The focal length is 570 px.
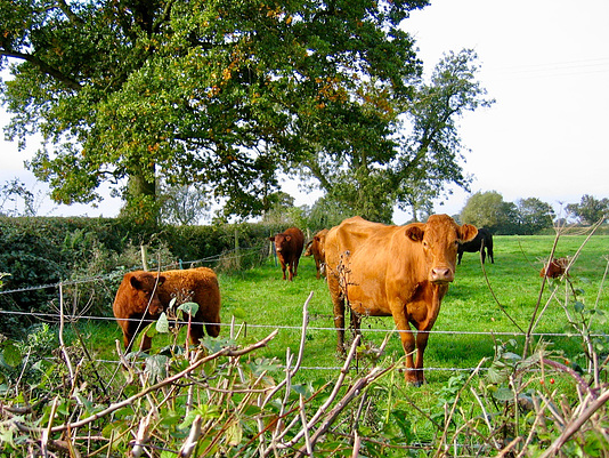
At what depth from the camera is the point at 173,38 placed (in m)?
16.5

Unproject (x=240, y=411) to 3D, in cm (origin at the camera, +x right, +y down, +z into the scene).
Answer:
(-16, 45, 139)

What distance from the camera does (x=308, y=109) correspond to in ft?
56.5

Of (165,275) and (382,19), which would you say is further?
(382,19)

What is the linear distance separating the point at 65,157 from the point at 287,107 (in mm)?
7703

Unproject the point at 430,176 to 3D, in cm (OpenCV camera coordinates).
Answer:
(757, -314, 3471)

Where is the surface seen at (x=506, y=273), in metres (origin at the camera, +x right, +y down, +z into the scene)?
(7.06, 1.56, 20.16)

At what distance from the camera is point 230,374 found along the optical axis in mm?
1483

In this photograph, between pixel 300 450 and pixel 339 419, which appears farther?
pixel 339 419

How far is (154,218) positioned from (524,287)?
11181 millimetres

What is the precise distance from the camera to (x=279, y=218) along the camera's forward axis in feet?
101

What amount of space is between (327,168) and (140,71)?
2008 centimetres

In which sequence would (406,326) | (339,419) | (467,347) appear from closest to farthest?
1. (339,419)
2. (406,326)
3. (467,347)

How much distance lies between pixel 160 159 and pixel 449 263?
39.1ft

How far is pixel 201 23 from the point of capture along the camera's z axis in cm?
1597

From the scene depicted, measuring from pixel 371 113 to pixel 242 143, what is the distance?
5091 mm

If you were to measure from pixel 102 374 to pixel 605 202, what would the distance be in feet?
163

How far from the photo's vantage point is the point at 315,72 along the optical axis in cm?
1772

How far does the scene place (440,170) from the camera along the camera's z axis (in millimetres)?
34074

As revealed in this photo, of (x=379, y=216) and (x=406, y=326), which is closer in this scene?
(x=406, y=326)

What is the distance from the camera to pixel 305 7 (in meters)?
18.9

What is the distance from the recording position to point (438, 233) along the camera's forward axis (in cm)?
655

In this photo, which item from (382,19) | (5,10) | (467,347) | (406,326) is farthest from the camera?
(382,19)
